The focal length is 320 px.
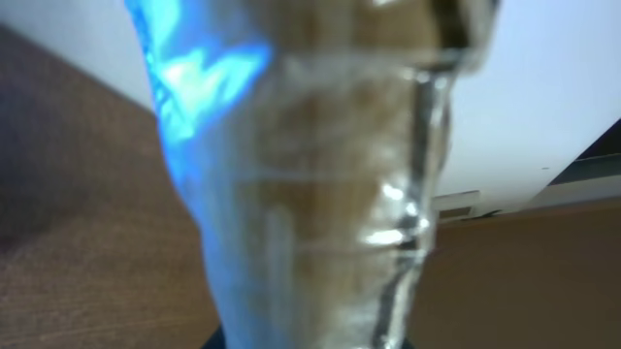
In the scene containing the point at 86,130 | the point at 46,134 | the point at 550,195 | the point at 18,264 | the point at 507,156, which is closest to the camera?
the point at 18,264

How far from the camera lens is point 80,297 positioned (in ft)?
0.542

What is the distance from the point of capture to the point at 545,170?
0.446 metres

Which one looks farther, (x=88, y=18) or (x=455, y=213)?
(x=455, y=213)

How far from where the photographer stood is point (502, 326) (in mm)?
577

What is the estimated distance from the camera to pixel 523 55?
217 millimetres

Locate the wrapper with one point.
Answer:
[320, 174]

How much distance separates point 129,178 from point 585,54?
327mm

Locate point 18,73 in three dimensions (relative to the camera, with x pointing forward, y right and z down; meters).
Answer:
(0.160, -0.148, -0.052)

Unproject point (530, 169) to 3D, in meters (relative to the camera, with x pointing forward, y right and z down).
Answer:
(0.437, 0.312, -0.006)

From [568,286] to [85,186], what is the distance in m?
0.759

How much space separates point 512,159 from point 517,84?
7.28 inches

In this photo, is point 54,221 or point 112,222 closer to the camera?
point 54,221

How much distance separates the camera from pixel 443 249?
2.123 ft

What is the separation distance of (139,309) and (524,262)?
67.7 cm

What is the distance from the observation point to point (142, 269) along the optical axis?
205mm

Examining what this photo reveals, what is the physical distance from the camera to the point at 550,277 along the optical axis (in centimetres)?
59.1

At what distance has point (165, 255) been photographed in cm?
22.5
